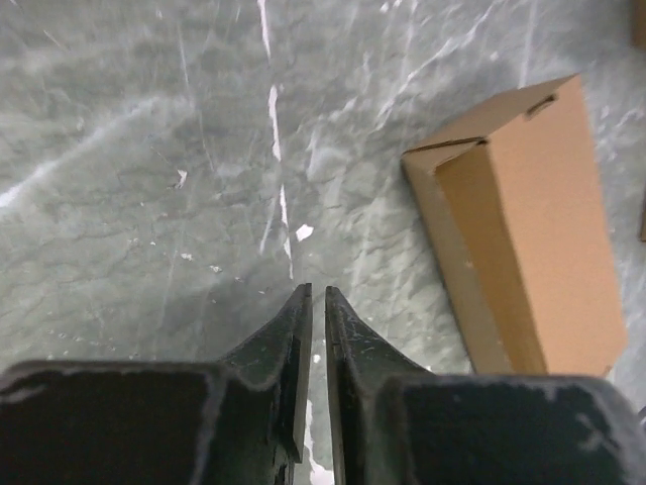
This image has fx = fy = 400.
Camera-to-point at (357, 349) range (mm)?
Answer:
88 millimeters.
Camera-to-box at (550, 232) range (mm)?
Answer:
198 millimeters.
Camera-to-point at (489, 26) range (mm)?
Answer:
245 millimeters.
